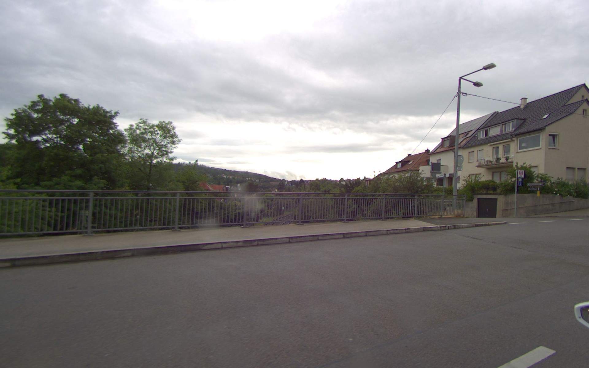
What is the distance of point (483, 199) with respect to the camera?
29.9 meters

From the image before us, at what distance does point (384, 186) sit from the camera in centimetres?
1951

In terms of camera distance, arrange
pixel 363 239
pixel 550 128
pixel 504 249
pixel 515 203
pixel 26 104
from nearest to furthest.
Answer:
pixel 504 249 < pixel 363 239 < pixel 26 104 < pixel 515 203 < pixel 550 128

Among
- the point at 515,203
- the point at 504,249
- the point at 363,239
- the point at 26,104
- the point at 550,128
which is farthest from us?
the point at 550,128

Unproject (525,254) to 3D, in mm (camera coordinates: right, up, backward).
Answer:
(5340, -1547, -7068)

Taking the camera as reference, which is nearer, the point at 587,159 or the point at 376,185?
the point at 376,185

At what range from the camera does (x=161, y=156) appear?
3340 centimetres

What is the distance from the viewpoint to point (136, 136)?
99.8 ft

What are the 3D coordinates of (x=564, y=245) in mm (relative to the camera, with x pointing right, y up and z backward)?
(7558, -1610, -8517)

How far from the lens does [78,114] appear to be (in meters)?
21.8

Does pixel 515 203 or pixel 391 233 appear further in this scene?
pixel 515 203

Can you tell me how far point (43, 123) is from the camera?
71.9ft

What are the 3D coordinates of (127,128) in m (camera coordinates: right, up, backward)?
(-16.54, 5.43, -29.45)

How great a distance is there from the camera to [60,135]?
20955mm

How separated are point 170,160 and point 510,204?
3696cm

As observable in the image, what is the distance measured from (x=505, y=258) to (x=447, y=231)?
4.80 meters

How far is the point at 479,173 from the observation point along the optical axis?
3825 centimetres

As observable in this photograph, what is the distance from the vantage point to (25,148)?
69.7 feet

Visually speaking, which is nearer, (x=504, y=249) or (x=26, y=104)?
(x=504, y=249)

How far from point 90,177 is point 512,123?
4254cm

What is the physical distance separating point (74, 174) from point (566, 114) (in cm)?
4247

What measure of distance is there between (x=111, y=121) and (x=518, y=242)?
26206 millimetres

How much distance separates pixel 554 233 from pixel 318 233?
8.87 m
